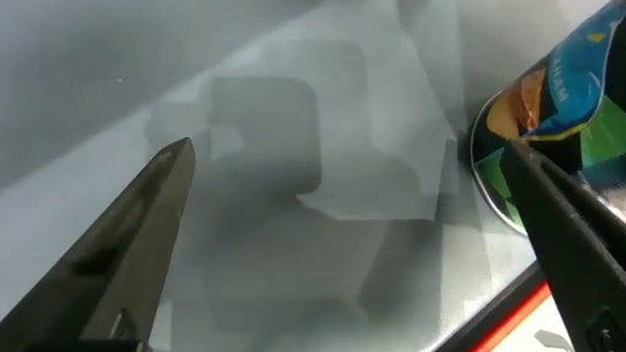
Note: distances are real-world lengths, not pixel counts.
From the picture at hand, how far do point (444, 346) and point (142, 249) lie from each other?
0.107 meters

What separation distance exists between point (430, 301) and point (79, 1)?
7.66 inches

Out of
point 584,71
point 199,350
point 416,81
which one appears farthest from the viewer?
point 416,81

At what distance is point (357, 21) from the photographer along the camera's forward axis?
178 mm

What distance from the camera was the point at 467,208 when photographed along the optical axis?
15.2 cm

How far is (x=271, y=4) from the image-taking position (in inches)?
7.05

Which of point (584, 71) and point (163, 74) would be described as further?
point (163, 74)

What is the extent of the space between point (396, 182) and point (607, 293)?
8.2 centimetres

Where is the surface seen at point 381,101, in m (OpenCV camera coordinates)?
(0.029, -0.031, 0.165)

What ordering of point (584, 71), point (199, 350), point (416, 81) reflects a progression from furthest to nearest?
point (416, 81), point (199, 350), point (584, 71)

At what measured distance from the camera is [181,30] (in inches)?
6.80

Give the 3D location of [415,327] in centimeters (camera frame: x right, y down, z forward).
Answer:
(3.6, 5.3, 13.8)

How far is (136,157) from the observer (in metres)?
0.154

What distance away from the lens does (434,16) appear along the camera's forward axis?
18.1 cm

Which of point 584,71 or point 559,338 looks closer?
point 584,71

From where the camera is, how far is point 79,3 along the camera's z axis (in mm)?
176

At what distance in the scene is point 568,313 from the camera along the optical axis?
92 mm

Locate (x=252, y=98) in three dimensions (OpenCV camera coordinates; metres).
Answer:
(-0.025, -0.032, 0.163)

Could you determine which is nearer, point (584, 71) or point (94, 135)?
point (584, 71)

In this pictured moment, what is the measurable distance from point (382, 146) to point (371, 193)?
0.020m

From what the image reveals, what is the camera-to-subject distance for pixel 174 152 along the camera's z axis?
0.116 m

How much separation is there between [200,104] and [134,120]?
27 millimetres

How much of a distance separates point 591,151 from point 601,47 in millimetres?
26
